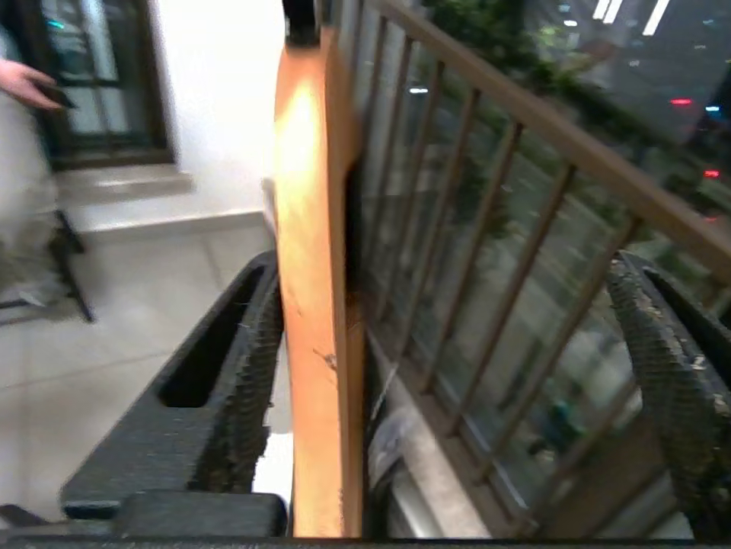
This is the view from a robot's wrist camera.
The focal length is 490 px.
[request] depth of the surface at 91,129
[m]
[reply] approximately 1.85 meters
[request] Distance of the surface at 573,486 from camera < 1 meter? (yes/no)
[reply] yes
[request] Can you tell if the dark stand near 63,259 is more than 1.1 meters away from the camera? (yes/no)
[reply] yes
[request] Calculate the distance from the dark stand near 63,259 to the surface at 523,519. [m]
[reply] approximately 1.49 meters
[request] Pick the nearer of the surface at 189,236 and the surface at 11,394.
[reply] the surface at 11,394
[request] Camera distance of the surface at 28,305? [m]
[reply] approximately 1.71 meters
[request] depth of the surface at 432,90
[m]
[reply] approximately 0.94 meters
[request] depth of the surface at 523,519
[m]
[reply] approximately 0.96 meters
